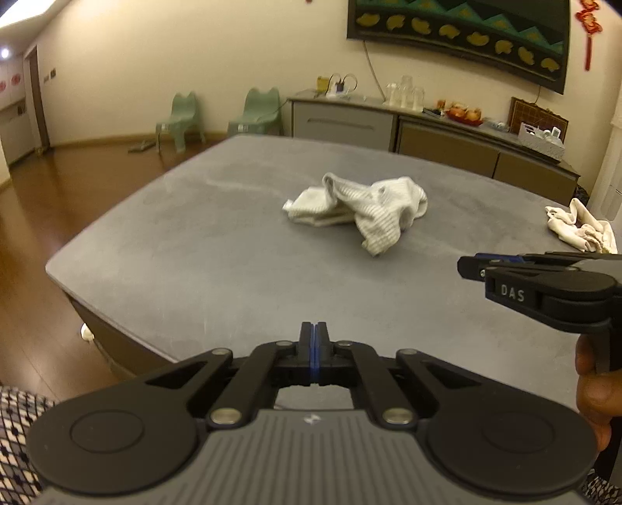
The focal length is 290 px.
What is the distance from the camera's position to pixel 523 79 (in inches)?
46.45

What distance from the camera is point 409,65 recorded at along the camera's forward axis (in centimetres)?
143.9

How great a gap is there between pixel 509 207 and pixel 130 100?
3.265 meters

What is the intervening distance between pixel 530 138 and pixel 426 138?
62.1 cm

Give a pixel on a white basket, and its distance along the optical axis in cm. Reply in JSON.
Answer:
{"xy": [542, 142], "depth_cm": 110.7}

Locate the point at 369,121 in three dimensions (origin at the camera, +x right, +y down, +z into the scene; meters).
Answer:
(0.318, -0.816, 1.477)

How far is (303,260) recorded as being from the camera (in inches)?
14.77

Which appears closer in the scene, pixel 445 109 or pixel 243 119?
pixel 445 109

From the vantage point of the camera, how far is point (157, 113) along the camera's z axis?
223.3cm

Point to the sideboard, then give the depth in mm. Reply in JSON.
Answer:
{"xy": [447, 132], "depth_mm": 1339}

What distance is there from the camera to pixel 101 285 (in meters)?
0.325

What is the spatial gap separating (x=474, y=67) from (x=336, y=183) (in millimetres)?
1731

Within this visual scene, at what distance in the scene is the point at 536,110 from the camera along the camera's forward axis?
124.1cm

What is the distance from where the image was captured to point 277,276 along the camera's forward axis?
352 millimetres

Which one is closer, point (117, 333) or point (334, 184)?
point (117, 333)

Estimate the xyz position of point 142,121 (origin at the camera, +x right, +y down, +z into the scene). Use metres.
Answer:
(-1.741, -1.482, 2.334)

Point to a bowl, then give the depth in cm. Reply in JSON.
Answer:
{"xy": [465, 115], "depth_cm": 133.2}

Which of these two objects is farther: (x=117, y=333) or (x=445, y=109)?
(x=445, y=109)

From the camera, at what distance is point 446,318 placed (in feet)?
1.008

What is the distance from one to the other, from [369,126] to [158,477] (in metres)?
1.712
